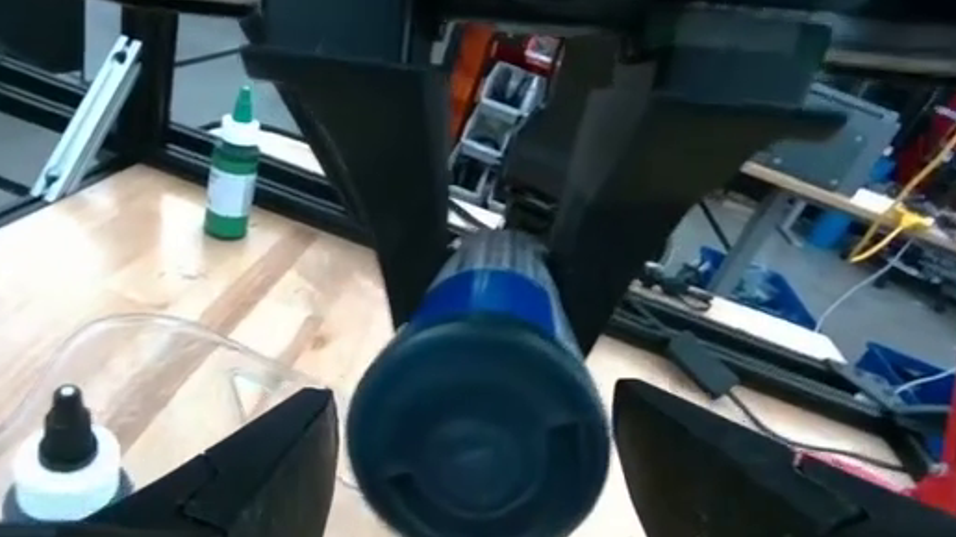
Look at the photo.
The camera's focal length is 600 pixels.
lateral move to align with the small bottle at pixel <238, 136>:
Left 149 mm.
measured depth of the small bottle at pixel <238, 136>:
447 mm.
required vertical TCP shift to the small bottle at pixel <238, 136>, wrist frame:
Up 15 mm.
